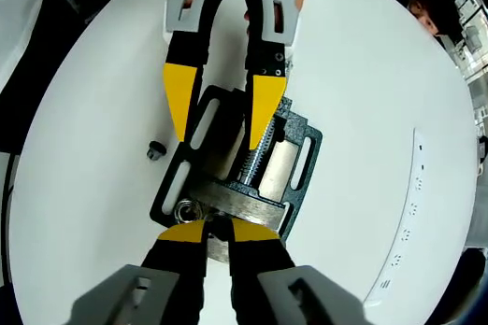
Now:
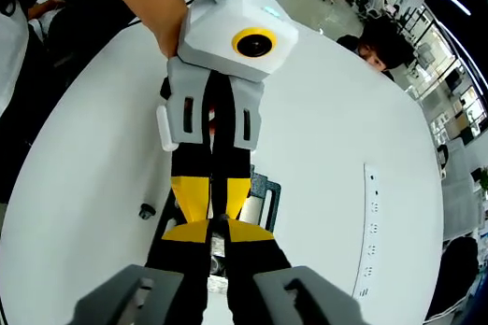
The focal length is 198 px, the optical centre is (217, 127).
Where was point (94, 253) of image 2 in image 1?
[98, 197]
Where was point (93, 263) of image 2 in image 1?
[96, 209]
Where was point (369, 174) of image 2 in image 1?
[418, 142]
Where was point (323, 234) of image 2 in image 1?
[362, 205]
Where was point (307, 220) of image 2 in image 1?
[347, 183]
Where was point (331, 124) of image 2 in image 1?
[383, 74]
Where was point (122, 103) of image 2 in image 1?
[143, 33]
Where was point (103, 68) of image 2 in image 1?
[125, 3]
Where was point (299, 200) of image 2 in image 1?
[342, 156]
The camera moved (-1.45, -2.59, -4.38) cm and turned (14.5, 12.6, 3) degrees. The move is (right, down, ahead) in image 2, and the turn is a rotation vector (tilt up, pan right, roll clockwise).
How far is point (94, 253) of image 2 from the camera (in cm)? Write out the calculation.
Match in image 1: (98, 197)
Lens distortion: too large to triangulate
Depth by eye ≈ 16.9 cm
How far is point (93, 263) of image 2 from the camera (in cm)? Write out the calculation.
Match in image 1: (96, 209)
Lens distortion: too large to triangulate
Depth by eye ≈ 16.1 cm
